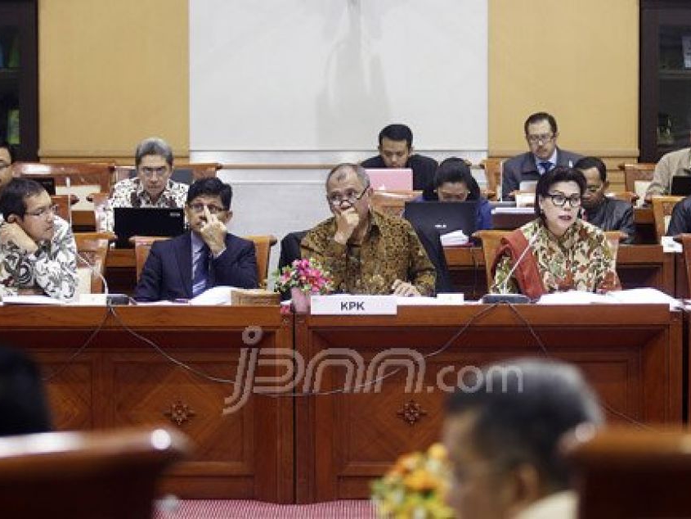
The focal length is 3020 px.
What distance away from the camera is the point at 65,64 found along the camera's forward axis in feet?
65.5

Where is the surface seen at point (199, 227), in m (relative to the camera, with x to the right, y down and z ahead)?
(-0.58, -0.13, 11.97)

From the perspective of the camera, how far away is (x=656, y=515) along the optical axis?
255cm

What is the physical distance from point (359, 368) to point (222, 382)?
0.45 metres

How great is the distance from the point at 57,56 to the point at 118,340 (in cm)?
1032

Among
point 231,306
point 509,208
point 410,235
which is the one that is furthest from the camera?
point 509,208

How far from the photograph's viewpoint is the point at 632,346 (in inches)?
388

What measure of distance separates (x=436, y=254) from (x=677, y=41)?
8.48 m

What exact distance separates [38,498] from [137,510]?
15 cm

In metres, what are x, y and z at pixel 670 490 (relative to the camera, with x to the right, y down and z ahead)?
(0.27, 0.19, 2.52)

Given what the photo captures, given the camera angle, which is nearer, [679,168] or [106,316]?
[106,316]

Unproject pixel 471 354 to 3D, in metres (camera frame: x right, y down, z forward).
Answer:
(0.41, 0.31, 9.85)

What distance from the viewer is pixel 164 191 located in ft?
51.2

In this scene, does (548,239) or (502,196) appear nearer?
(548,239)

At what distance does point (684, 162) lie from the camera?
57.6 feet

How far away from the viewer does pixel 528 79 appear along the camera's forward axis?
19.9m

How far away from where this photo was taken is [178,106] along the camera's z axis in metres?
19.8

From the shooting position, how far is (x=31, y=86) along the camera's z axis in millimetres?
20015

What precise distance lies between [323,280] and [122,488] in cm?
723

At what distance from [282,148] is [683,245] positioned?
7746 millimetres

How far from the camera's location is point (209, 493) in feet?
32.4

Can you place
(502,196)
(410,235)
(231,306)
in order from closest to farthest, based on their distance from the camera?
(231,306) → (410,235) → (502,196)

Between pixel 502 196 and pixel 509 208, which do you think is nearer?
pixel 509 208
